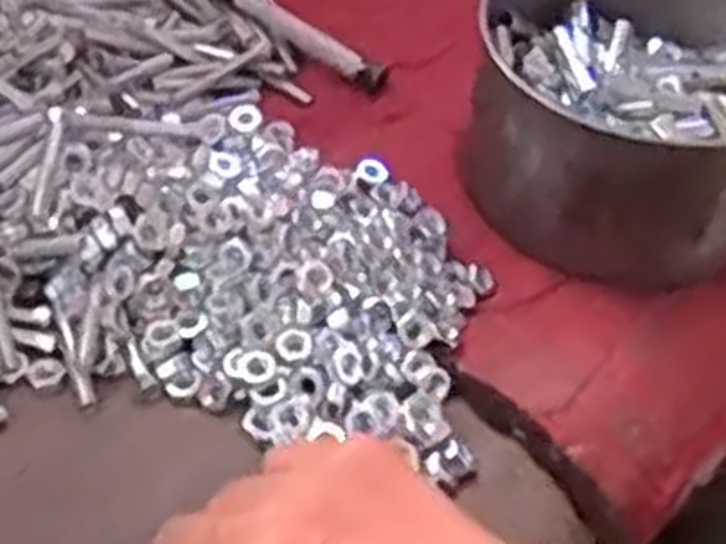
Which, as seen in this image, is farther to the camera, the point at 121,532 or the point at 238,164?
the point at 238,164

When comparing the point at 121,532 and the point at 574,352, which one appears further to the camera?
the point at 574,352

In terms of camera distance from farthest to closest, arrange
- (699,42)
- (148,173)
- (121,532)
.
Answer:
(699,42) → (148,173) → (121,532)

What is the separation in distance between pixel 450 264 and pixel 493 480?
0.11 m

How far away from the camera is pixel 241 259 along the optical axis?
1.459ft

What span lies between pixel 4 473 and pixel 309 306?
0.12m

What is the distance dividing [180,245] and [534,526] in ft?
0.53

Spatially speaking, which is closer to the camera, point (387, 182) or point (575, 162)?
point (575, 162)

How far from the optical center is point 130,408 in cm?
42.3

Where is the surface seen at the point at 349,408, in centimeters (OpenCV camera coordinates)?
(-0.5, 4.7, 41.9)

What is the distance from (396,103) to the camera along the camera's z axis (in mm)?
561

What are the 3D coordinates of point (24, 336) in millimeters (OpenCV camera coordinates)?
(-125, 24, 435)

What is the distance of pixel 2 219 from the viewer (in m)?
0.44

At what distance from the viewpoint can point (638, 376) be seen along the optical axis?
1.537ft

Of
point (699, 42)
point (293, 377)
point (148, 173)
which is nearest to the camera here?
point (293, 377)

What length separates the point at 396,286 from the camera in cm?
46.3

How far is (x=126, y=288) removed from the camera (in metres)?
0.44

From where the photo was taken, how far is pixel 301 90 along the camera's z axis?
22.62 inches

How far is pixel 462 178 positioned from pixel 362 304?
0.10 metres

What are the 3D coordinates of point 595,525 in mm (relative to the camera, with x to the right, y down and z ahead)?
(77, 84, 405)

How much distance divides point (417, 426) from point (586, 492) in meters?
0.06

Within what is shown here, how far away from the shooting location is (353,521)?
1.005 ft

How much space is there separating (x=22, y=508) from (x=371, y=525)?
5.45 inches
